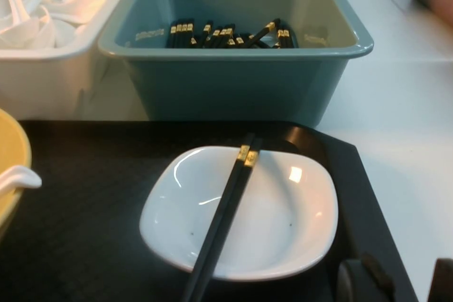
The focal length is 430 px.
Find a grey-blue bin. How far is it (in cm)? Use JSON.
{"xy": [228, 84], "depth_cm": 36.4}
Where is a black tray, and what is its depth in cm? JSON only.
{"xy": [74, 283], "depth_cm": 27.2}
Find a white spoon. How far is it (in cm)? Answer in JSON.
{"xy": [17, 176], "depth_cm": 22.2}
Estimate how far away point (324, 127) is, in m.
0.416
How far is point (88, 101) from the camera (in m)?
0.418
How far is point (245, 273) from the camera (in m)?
0.237
